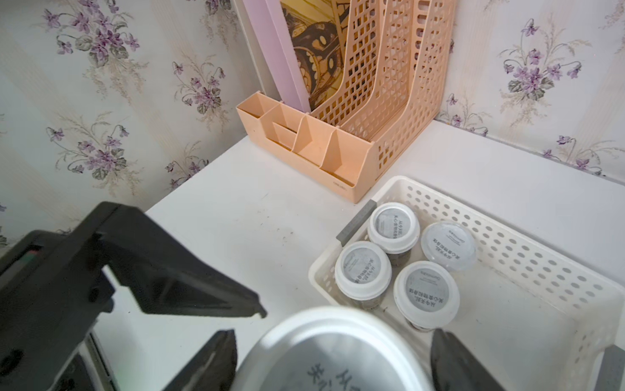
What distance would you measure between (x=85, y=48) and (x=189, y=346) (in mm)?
476

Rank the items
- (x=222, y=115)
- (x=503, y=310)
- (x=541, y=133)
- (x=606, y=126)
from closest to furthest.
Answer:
1. (x=503, y=310)
2. (x=606, y=126)
3. (x=541, y=133)
4. (x=222, y=115)

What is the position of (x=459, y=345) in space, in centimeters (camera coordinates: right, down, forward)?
(4.4, 4.1, 8.4)

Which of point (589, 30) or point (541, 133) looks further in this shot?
point (541, 133)

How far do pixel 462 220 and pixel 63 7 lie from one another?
66.9 cm

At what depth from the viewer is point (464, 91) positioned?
58.0 cm

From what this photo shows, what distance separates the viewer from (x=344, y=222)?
0.506 metres

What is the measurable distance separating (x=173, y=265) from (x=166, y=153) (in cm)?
57.9

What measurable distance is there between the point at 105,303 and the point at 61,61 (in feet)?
1.640

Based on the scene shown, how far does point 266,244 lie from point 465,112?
1.620 ft

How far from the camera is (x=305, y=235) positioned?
505mm

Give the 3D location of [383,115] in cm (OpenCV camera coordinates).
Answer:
(16.1, -16.7, 62.8)

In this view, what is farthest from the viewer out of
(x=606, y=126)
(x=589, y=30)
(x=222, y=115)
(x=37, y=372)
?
(x=222, y=115)

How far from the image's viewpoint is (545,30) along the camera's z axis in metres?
0.432

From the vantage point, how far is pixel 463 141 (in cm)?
57.3

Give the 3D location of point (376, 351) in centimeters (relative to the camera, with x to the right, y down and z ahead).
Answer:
(2.1, 4.7, 9.3)

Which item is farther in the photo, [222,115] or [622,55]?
[222,115]

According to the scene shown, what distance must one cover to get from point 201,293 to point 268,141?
485 millimetres

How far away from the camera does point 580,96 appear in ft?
1.470

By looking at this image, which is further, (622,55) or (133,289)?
(622,55)

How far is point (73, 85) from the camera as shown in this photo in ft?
1.632

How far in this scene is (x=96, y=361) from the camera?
0.440 meters

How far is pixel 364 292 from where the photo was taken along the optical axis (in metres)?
0.340
